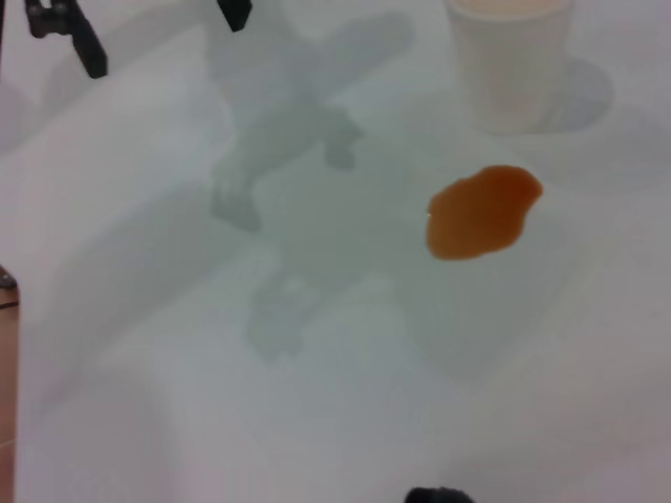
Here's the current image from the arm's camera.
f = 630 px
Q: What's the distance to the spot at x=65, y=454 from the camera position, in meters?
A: It's roughly 0.310m from the lens.
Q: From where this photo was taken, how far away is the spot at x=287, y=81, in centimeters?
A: Depth: 46.6cm.
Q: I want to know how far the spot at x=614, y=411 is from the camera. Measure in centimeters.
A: 27.8cm, roughly.
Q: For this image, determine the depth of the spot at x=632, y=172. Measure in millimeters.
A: That's 359mm.
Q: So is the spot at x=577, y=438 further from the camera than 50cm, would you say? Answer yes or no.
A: no
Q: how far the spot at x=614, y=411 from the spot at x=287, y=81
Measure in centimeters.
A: It's about 31.4cm.
